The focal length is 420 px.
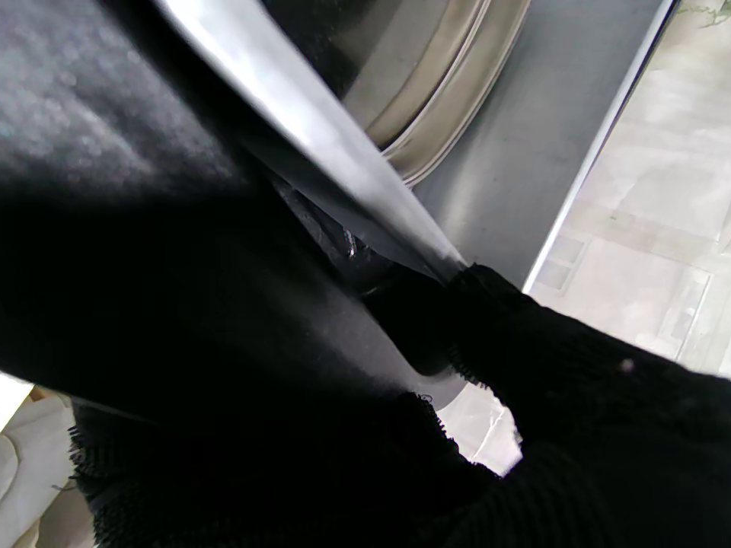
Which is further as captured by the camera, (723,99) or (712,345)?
(723,99)

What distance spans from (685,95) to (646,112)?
0.067 meters

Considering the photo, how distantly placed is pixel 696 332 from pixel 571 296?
0.479 feet

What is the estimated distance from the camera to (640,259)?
520 mm

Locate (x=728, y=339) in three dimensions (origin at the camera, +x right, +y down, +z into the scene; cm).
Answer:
(42.9, 7.7, 45.2)

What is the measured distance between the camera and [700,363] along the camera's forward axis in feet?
1.474

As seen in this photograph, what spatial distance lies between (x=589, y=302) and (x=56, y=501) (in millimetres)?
744

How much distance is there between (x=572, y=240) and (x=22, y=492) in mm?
806

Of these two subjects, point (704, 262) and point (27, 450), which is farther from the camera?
point (27, 450)

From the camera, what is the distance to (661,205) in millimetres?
542

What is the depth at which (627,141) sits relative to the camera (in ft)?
1.975

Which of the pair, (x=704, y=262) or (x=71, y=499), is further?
(x=71, y=499)

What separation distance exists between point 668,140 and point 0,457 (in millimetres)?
1032

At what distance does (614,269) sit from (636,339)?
0.097 meters

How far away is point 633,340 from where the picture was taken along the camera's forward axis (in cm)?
48.0

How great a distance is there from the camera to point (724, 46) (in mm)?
630

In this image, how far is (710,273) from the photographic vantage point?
487 mm

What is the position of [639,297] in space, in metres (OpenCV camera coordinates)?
(0.348, 0.030, 0.500)

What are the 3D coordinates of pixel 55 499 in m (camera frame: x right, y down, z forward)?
(-0.405, 0.297, 0.574)

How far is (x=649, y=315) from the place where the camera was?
1.598 ft

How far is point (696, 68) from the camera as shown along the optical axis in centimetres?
62.5
